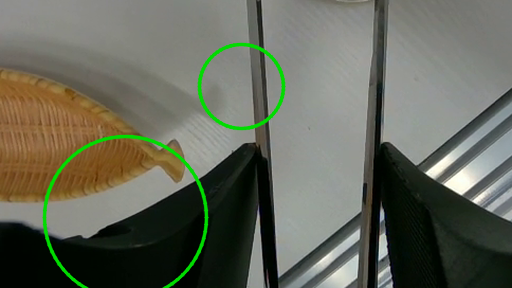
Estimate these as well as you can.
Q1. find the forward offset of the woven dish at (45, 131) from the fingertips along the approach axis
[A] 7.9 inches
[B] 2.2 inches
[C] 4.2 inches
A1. [C] 4.2 inches

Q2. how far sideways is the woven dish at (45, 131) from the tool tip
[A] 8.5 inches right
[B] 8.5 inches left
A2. [B] 8.5 inches left

